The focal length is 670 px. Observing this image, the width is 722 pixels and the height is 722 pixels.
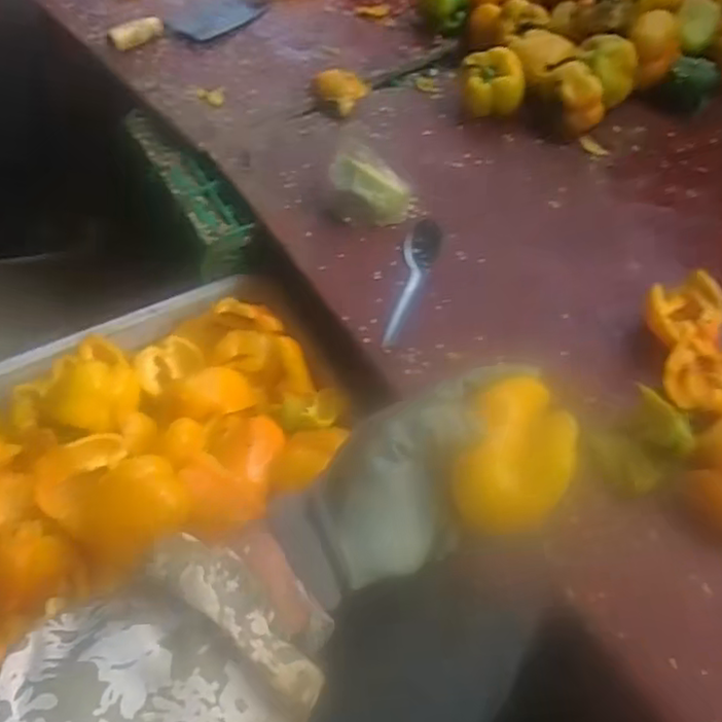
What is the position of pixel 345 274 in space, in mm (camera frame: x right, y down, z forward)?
(-17, -94, 726)

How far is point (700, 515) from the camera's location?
536 mm

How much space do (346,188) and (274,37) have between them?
1.451ft

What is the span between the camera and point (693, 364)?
0.621 meters

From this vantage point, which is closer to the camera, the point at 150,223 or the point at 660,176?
the point at 660,176

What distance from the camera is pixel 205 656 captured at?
294mm

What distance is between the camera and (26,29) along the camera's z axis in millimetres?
1077

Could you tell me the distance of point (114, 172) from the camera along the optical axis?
1212mm

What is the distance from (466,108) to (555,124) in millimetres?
121

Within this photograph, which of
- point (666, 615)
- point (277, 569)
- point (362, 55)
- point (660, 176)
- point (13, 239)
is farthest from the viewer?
point (13, 239)

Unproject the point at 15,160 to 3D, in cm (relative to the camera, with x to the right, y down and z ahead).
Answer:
(-60.5, -35.1, 118.0)

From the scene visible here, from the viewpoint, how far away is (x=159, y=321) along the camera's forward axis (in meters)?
0.786

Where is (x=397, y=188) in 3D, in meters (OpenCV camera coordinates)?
(0.041, -0.192, 0.750)

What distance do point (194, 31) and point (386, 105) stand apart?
1.108ft

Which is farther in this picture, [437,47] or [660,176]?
[437,47]

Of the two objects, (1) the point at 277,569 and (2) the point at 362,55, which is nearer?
(1) the point at 277,569

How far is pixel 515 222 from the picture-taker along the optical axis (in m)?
0.776

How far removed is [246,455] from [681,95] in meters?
0.734

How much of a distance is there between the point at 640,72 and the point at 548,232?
1.020ft

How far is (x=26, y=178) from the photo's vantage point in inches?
47.14

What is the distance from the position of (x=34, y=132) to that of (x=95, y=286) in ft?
0.944

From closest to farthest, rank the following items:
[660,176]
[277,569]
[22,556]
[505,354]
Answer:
[277,569] → [22,556] → [505,354] → [660,176]

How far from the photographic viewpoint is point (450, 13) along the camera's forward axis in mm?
1018
